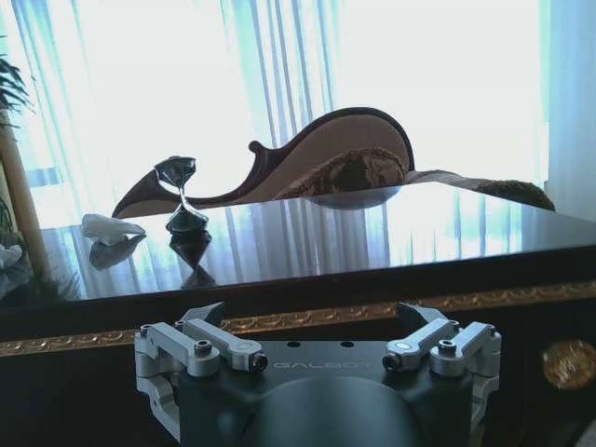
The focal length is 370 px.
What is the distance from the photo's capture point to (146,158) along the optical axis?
2.506 m

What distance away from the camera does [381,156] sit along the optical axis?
164.7cm

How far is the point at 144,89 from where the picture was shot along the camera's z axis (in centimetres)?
242.4

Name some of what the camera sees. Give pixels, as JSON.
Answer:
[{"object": "hourglass", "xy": [183, 199]}, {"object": "paper scrap", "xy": [110, 228]}]

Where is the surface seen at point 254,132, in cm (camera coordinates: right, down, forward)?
(-27.1, -62.9, 248.0)

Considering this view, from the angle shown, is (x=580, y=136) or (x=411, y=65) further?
(x=411, y=65)

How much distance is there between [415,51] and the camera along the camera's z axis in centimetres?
238.7

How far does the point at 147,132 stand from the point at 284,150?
1.127 metres

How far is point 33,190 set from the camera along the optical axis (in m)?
2.579

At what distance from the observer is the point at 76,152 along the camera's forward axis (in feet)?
8.237

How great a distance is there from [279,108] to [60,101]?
149.8 cm

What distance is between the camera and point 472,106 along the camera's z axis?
243.9 cm

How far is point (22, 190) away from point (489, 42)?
329.3 cm

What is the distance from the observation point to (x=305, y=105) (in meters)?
2.444

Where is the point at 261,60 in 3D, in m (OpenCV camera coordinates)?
(-0.220, -1.091, 2.397)

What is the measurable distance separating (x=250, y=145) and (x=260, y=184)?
21.2 centimetres

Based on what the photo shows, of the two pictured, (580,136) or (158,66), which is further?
(158,66)
